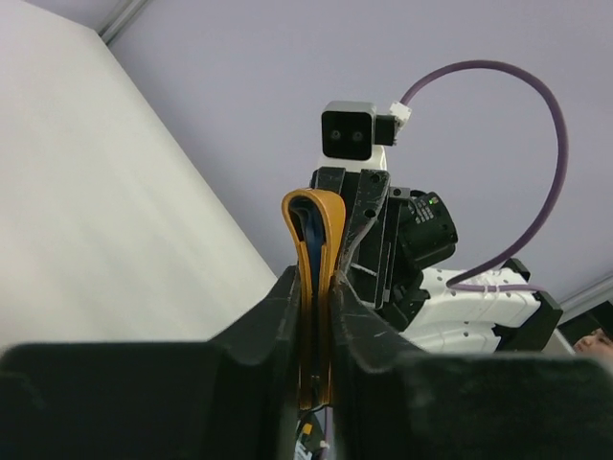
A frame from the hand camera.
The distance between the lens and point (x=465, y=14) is 26.2 inches.
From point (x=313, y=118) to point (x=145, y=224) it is 15.7 inches.
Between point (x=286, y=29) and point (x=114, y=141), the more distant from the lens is point (x=286, y=29).
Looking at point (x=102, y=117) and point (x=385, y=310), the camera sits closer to point (x=385, y=310).
